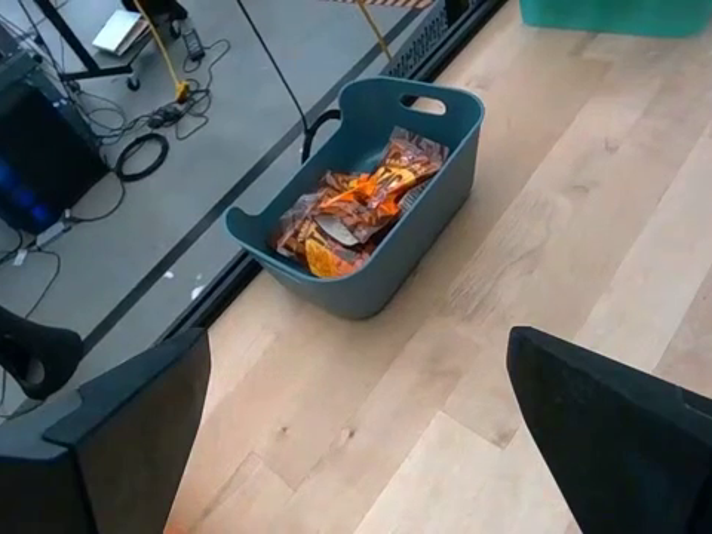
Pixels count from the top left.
(1) What's the approach-axis offset to the slate-blue bin at (353, 295) from the fingertips in metres? Tell me briefly.
Solution: About 0.22 metres.
(2) From the wrist camera view, is the slate-blue bin at (353, 295) on the gripper's left side? (yes/no)
Solution: no
